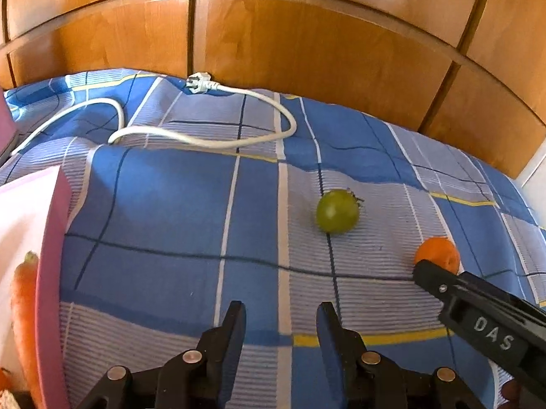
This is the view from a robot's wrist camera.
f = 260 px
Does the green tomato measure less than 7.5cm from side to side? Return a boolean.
True

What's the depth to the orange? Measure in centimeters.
16.6

